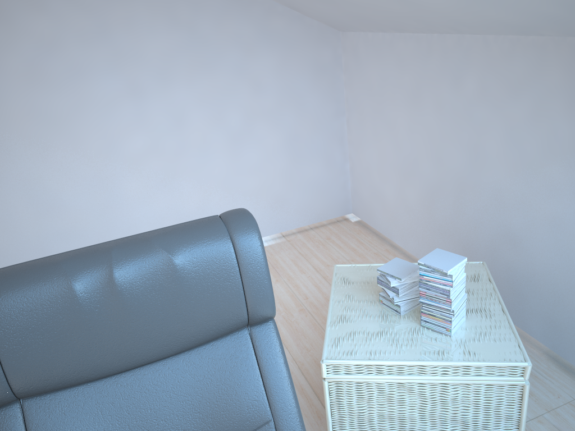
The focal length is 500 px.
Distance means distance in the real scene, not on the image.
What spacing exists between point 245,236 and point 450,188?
195 cm

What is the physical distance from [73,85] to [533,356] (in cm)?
306

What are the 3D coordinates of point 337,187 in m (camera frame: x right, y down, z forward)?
(0.41, -0.23, 4.10)

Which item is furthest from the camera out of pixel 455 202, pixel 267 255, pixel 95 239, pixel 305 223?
pixel 305 223

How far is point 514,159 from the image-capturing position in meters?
2.37

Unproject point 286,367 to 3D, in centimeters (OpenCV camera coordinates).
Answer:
(0, 39, 129)

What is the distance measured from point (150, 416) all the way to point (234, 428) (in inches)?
8.1

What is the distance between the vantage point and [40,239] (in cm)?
337

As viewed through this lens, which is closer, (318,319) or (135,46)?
(318,319)

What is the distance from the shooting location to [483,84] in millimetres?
2441

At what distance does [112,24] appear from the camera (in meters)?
3.10

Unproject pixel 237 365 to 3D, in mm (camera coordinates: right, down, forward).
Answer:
(-128, 386, 1279)

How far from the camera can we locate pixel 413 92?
3.00 meters

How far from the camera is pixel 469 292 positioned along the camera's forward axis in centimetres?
216

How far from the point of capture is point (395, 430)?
1956mm

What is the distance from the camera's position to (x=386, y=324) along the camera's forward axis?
203 centimetres

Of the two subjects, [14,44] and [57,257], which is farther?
[14,44]

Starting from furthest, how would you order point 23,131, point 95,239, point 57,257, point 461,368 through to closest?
point 95,239 > point 23,131 > point 461,368 > point 57,257

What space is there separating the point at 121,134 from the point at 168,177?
0.43 metres

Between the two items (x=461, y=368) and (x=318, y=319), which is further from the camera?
(x=318, y=319)

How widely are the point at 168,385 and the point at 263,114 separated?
2.68 meters

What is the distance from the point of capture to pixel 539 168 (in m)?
2.24

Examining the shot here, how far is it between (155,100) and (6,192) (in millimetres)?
1123
